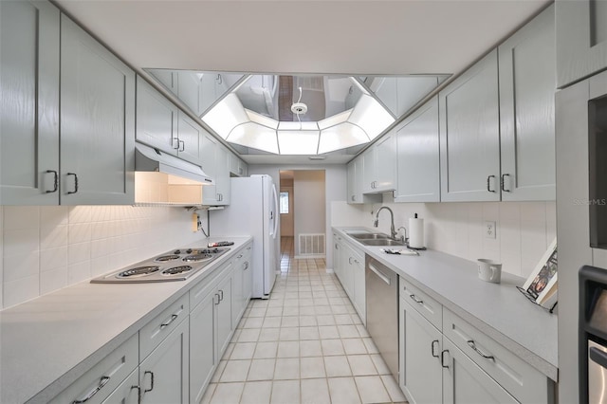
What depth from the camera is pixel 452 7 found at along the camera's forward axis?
0.94 meters

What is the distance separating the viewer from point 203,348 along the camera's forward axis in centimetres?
156

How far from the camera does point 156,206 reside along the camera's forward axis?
203 cm

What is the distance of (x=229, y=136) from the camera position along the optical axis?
314cm

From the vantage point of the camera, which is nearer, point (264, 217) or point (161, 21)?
point (161, 21)

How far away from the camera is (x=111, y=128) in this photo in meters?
1.19

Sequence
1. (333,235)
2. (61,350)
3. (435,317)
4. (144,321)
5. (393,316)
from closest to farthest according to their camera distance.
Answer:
(61,350)
(144,321)
(435,317)
(393,316)
(333,235)

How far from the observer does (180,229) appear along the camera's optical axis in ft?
8.25

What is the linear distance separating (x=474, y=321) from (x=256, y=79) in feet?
8.99

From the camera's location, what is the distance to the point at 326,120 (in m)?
3.55

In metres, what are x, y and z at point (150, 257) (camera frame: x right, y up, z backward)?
(-1.36, -0.49, -1.96)

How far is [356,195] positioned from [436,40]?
9.33ft

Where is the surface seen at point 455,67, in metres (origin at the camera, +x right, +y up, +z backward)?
(0.94, 0.83, -1.37)

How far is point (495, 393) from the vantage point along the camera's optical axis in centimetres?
82

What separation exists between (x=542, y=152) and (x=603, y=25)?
0.58m

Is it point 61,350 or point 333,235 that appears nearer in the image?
point 61,350

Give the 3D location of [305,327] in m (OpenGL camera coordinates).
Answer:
(0.03, -1.42, -2.49)

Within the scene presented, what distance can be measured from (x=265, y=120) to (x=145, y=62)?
2274 mm

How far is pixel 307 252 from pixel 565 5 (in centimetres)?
552

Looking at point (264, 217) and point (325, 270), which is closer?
point (264, 217)

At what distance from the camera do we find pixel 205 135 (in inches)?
95.3

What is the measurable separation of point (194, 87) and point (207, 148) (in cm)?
66

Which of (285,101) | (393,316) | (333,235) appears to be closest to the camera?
(393,316)
